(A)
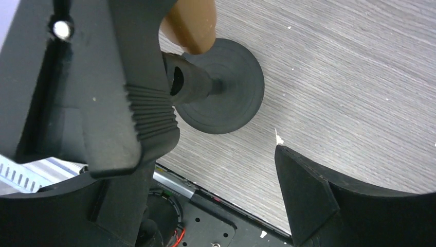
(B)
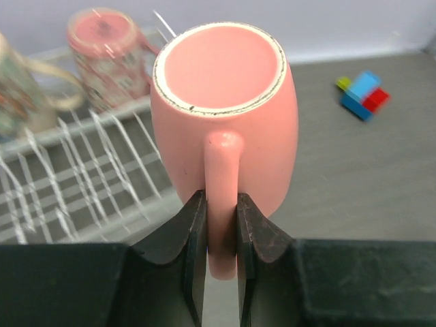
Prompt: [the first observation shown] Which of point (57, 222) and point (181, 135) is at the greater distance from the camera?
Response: point (181, 135)

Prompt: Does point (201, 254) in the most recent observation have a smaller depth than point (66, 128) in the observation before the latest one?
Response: nope

